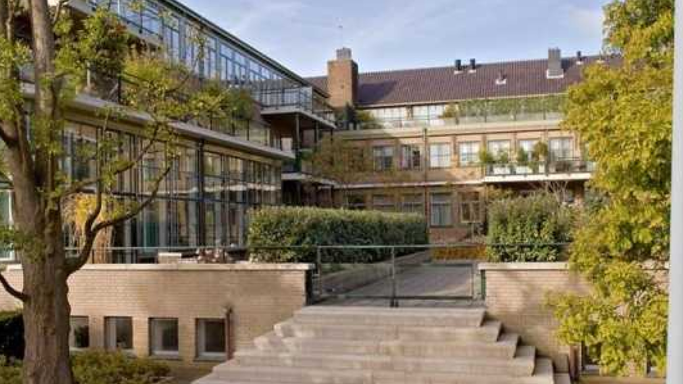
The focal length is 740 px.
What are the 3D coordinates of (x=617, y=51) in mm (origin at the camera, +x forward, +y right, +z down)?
(7701, 2820, -1431)

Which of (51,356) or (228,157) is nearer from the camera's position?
(51,356)

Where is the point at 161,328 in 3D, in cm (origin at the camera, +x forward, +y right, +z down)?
(1384, -343, 260)

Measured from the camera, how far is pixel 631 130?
5.56m

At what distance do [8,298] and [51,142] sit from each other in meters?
7.82

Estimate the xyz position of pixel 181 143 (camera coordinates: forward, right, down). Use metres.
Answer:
(25.22, -5.51, -1.68)

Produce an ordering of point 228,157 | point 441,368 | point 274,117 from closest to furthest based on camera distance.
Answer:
point 441,368 < point 228,157 < point 274,117

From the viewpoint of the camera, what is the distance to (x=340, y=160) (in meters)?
41.8

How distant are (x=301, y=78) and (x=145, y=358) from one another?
112 feet

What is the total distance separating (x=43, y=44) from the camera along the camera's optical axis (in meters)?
8.81

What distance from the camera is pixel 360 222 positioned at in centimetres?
2030

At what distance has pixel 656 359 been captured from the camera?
6269mm

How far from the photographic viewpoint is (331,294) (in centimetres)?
1422

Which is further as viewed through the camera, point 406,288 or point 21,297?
point 406,288

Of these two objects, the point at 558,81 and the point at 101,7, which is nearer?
the point at 101,7

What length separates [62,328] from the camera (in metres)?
8.64

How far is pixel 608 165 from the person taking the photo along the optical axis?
584 cm

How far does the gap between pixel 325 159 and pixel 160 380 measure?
30119mm

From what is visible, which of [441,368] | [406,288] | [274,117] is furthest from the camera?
[274,117]

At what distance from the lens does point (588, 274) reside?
6791 millimetres

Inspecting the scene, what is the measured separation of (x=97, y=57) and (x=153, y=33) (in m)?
18.3

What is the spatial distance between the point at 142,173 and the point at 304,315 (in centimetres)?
1236

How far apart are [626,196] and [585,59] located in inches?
2002
